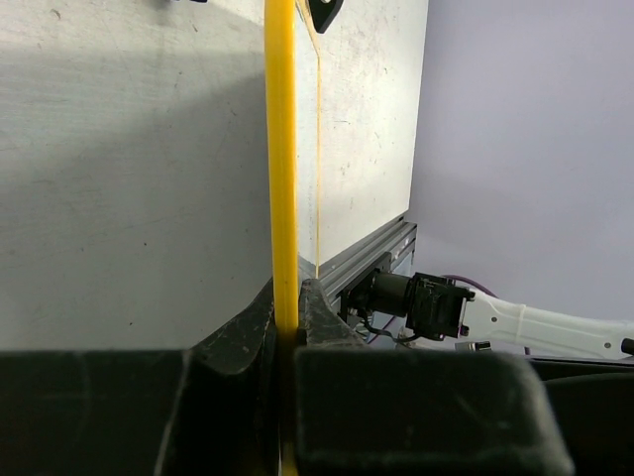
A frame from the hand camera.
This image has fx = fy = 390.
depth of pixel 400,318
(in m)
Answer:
The camera is 0.624 metres from pixel 400,318.
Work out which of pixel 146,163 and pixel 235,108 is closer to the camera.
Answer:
Pixel 146,163 is closest.
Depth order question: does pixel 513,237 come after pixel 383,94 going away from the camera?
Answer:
Yes.
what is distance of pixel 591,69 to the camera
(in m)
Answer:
Its depth is about 0.635 metres.
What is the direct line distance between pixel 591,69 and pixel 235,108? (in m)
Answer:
roughly 0.664 metres
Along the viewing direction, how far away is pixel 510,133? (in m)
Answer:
The camera is 0.709 metres from pixel 510,133.
